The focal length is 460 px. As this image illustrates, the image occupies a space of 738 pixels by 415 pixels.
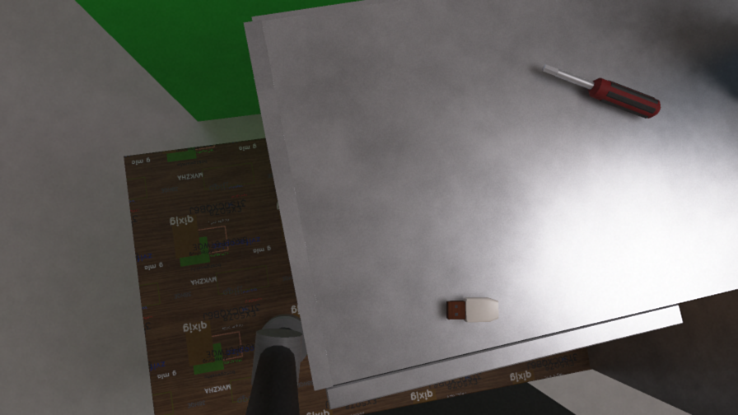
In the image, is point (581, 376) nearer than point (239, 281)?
No

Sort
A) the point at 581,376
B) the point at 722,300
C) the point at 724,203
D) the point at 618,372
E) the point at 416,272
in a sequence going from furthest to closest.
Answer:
the point at 581,376, the point at 618,372, the point at 722,300, the point at 724,203, the point at 416,272

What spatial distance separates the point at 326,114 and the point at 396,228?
3.63 inches

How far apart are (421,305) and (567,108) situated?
0.177 meters

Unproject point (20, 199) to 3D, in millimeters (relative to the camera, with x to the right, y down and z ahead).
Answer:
(-1136, -25, 1504)

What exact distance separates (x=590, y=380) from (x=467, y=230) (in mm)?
1606

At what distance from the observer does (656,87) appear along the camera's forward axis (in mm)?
343

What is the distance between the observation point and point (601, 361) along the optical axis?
890 mm

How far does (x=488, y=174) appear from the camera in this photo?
325 millimetres

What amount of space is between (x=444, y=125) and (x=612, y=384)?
66.39 inches

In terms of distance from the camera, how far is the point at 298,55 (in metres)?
0.320

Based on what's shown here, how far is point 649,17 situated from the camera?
34.7 centimetres

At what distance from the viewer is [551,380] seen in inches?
63.66

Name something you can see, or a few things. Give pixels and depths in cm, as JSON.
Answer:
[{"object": "plug", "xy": [473, 310], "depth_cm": 30.8}, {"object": "screwdriver", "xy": [612, 93], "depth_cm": 32.4}]

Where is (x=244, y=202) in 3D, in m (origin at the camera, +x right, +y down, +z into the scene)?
(-0.243, -0.010, 0.900)

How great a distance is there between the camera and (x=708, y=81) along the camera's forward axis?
0.347 meters

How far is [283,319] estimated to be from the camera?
2.802 ft

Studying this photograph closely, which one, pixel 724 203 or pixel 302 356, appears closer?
pixel 724 203
